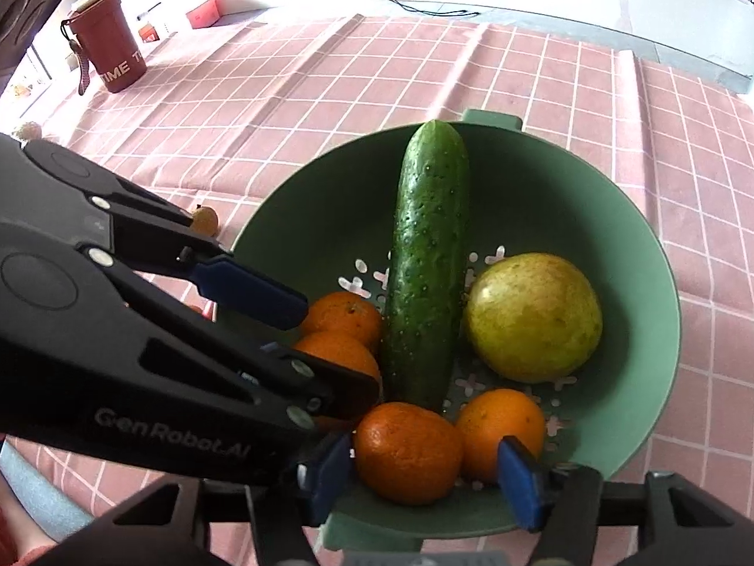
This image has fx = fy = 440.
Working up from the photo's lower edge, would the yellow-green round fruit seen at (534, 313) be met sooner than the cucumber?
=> yes
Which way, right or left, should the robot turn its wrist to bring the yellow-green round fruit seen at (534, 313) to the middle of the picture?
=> right
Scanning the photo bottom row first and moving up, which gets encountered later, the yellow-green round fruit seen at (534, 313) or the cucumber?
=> the cucumber
